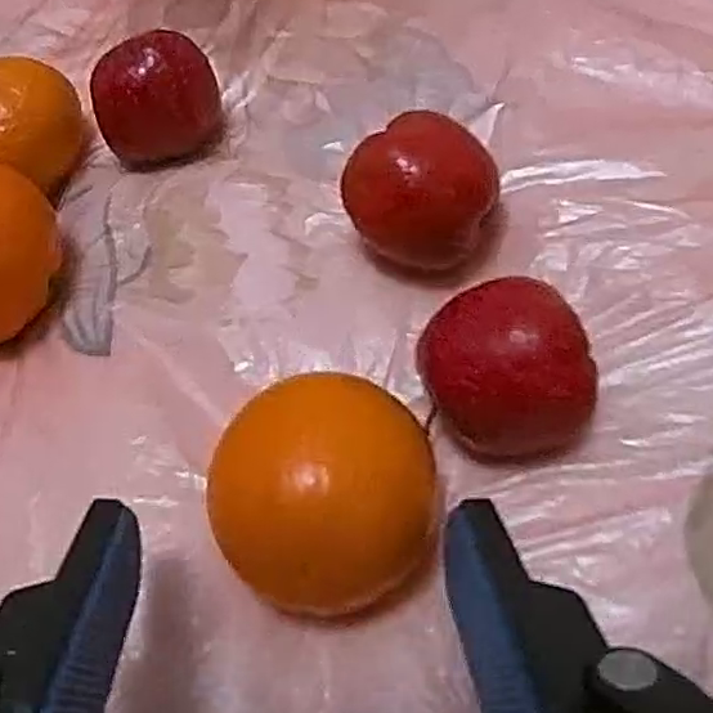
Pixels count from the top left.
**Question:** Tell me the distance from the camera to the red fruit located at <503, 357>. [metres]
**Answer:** The camera is 0.130 meters from the red fruit located at <503, 357>.

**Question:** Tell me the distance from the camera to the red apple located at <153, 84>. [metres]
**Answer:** The camera is 0.192 meters from the red apple located at <153, 84>.

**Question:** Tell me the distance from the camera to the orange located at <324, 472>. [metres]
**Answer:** The camera is 0.119 meters from the orange located at <324, 472>.

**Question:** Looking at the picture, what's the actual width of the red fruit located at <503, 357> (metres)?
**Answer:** 0.029 meters or so.

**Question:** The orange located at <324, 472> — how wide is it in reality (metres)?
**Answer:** Probably around 0.039 meters.

